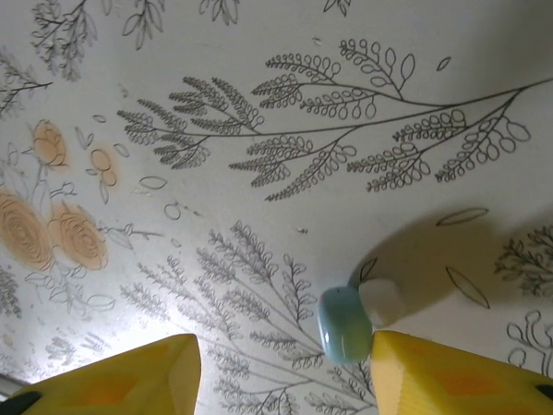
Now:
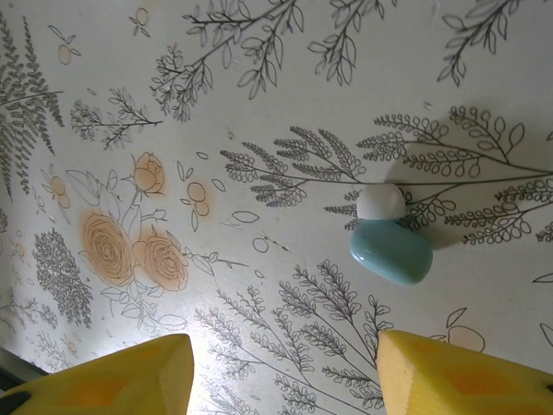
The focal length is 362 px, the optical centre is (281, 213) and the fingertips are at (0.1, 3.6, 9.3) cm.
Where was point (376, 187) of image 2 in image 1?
[276, 137]
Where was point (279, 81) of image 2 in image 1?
[164, 26]
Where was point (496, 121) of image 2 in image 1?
[386, 53]
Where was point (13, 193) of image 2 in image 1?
out of view
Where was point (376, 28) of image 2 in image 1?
out of view
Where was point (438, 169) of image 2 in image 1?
[335, 112]
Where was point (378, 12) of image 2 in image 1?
out of view
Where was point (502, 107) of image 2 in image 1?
[391, 37]
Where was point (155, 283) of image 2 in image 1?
[77, 263]
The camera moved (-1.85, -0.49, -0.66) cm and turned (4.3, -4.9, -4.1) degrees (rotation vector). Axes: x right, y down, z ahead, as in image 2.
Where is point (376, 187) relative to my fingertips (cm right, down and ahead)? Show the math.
Match in image 1: (276, 137)
Lens distortion: small
Corrected for the turn = (276, 137) rotated by (-4.3, 4.9, 4.1) degrees = (311, 166)
Disparity in x = 311 - 376 = -65 px
Pixels from centre = 311 - 281 = 30 px
Depth = (focal length * move right - pixels from centre * move ahead) / disparity = (362 * (-1.85) - 30 * (-0.66)) / (-65) = (-669.7 - (-19.8)) / (-65) = -649.9 / (-65) = 10.0 cm
Right of the camera = (x - centre x) * depth / focal length = (376 - 281) * 10.0 / 362 = 2.6 cm
Down from the camera = (y - centre y) * depth / focal length = (187 - 213) * 10.0 / 362 = -0.7 cm
Offset = (right, down, depth) - fingertips = (2.6, -0.7, 10.0) - (0.1, 3.6, 9.3) = (2.5, -4.3, 0.7) cm
Is that point where the fingertips would close? no
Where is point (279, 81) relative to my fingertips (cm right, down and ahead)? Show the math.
Match in image 1: (164, 26)
Lens distortion: small
Corrected for the turn = (164, 26) rotated by (-4.3, 4.9, 4.1) degrees = (213, 56)
Disparity in x = 213 - 279 = -66 px
Pixels from centre = 213 - 281 = -68 px
Depth = (focal length * move right - pixels from centre * move ahead) / disparity = (362 * (-1.85) - (-68) * (-0.66)) / (-66) = (-669.7 - 44.88) / (-66) = -714.58 / (-66) = 10.8 cm
Right of the camera = (x - centre x) * depth / focal length = (279 - 281) * 10.8 / 362 = -0.1 cm
Down from the camera = (y - centre y) * depth / focal length = (81 - 213) * 10.8 / 362 = -3.9 cm
Offset = (right, down, depth) - fingertips = (-0.1, -3.9, 10.8) - (0.1, 3.6, 9.3) = (-0.2, -7.5, 1.5) cm
Is that point where the fingertips would close? no
